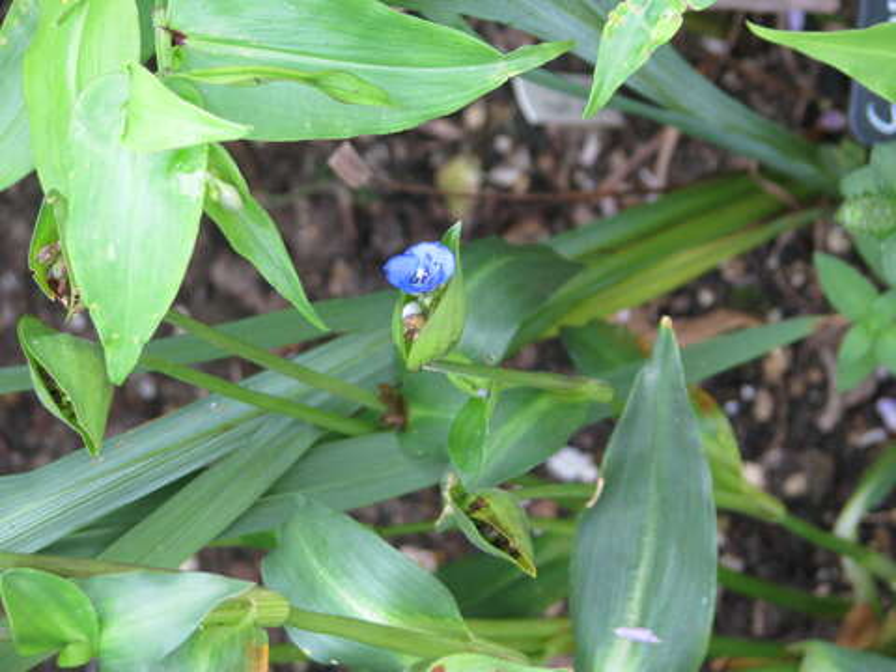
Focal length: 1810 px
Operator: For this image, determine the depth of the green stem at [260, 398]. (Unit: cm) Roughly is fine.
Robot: I'd say 55 centimeters.
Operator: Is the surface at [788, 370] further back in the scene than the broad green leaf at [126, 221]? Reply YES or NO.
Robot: YES
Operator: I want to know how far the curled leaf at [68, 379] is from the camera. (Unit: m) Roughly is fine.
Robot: It's roughly 0.48 meters from the lens.
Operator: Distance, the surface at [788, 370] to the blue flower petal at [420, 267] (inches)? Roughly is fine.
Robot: It comes to 14 inches.
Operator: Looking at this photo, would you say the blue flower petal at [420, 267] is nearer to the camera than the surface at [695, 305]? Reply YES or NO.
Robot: YES
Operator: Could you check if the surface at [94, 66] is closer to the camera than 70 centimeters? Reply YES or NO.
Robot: YES
